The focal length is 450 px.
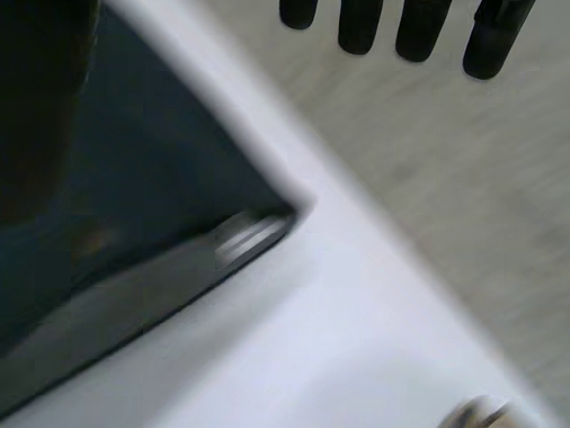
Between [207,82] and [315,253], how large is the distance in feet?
0.90

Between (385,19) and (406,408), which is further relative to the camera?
(385,19)

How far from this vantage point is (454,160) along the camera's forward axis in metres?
0.60

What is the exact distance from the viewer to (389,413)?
385 millimetres

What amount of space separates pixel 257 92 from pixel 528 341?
0.52 metres

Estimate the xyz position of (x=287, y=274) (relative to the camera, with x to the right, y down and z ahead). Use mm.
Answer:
(3, 55, 416)

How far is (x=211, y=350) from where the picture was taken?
0.30 meters

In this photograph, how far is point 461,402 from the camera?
0.47 m

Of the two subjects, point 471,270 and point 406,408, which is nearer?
point 406,408

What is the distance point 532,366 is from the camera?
61.3 cm

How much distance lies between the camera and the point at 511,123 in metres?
0.55

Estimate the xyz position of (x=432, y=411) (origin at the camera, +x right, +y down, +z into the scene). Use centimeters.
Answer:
(14.0, 18.8, 42.9)

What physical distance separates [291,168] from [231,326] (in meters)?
0.29

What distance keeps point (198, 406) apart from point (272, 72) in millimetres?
540

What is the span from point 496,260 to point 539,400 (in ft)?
0.68

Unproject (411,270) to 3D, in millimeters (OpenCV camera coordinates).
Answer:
(171, 76, 604)

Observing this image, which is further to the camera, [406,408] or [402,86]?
[402,86]

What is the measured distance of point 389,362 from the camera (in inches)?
16.96

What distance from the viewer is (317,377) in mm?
354

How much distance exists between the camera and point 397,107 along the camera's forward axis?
0.61 metres

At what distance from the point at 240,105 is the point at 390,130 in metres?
0.21
